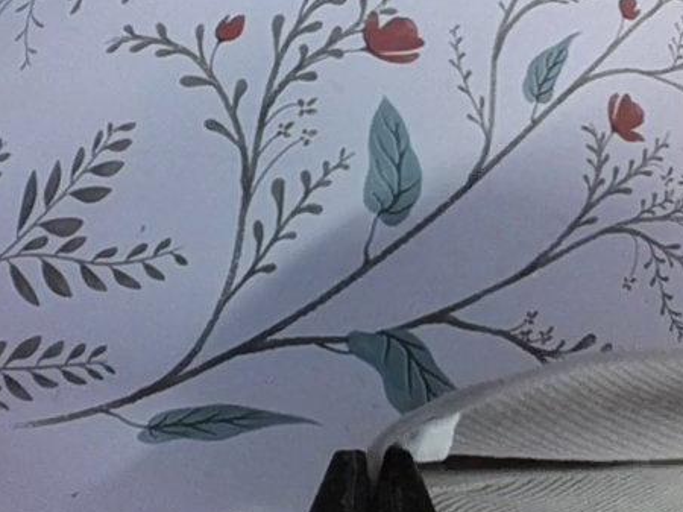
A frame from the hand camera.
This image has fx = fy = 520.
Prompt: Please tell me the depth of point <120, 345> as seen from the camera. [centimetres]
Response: It's roughly 11.3 cm from the lens.

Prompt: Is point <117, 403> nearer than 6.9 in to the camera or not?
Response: Yes.

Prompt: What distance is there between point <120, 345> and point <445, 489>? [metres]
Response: I get 0.080 m.

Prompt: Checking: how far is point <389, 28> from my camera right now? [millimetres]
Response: It's about 127 mm away.

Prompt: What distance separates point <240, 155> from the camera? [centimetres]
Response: 12.0 cm.

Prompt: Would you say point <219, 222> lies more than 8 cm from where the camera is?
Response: Yes.

